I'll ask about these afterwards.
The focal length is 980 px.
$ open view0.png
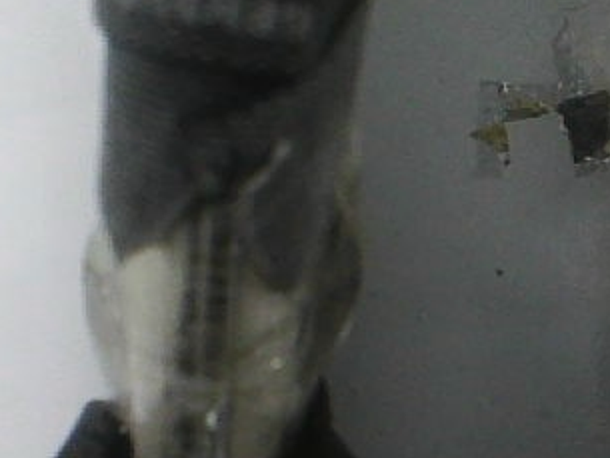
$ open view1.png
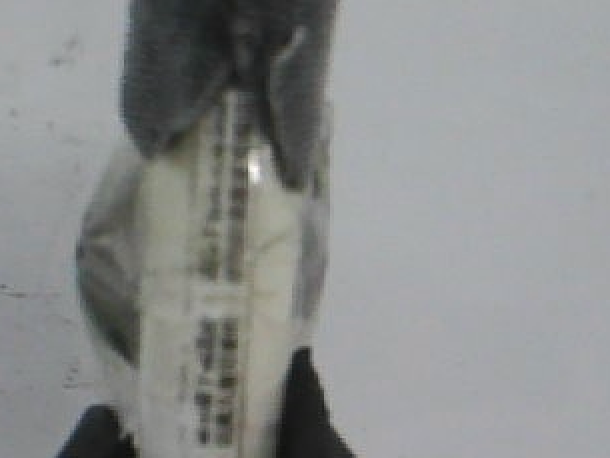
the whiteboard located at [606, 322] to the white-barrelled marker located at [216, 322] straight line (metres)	0.133
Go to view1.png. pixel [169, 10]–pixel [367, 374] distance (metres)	0.133
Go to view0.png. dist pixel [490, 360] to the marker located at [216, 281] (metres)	0.967
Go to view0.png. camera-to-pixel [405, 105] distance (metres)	1.071
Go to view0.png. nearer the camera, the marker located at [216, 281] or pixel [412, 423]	marker located at [216, 281]
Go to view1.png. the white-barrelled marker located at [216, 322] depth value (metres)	0.097
